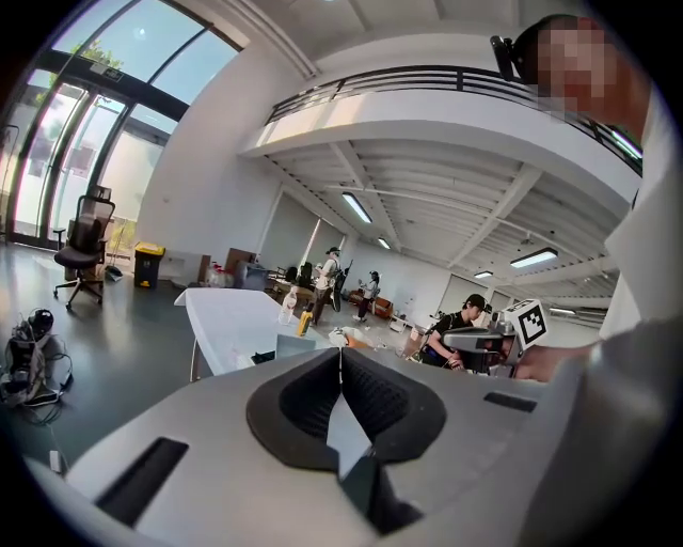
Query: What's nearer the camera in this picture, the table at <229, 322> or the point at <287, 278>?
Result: the table at <229, 322>
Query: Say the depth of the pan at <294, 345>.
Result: 0.54 m
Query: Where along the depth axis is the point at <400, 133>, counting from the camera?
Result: 1.03 m
